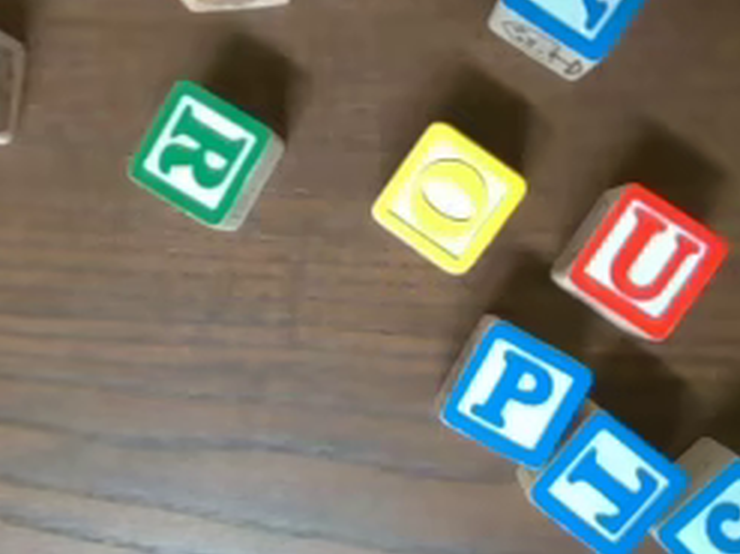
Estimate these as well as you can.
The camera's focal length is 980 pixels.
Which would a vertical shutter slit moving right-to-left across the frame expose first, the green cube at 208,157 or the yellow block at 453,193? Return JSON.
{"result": "the yellow block"}
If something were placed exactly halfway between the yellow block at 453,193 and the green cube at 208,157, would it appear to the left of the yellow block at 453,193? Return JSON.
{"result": "yes"}
